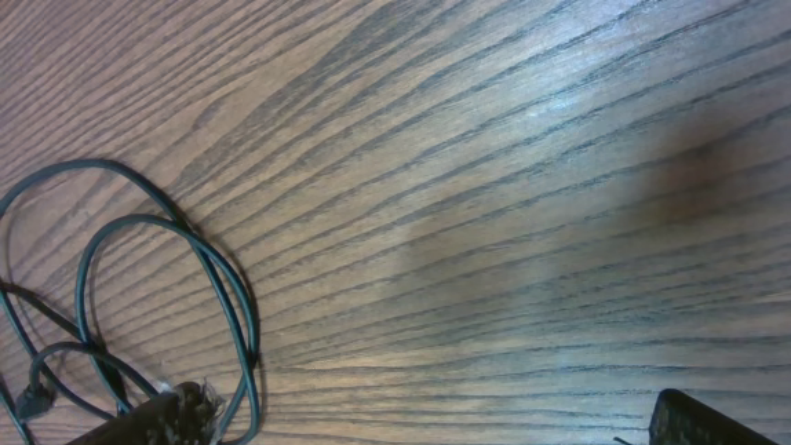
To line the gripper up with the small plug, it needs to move 27.6 cm left.
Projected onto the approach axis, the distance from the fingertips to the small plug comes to 15.8 cm.
